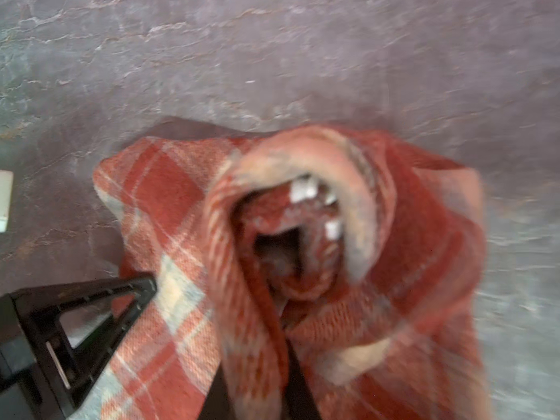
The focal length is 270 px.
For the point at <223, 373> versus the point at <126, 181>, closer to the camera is the point at <223, 373>.
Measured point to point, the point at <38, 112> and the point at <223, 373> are 28.3 cm apart.
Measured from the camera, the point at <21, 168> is 21.9 cm away.
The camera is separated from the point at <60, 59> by 22.3 cm.
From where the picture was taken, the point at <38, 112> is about 22.1 cm away.
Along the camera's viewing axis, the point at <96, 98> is 22.1 cm out.
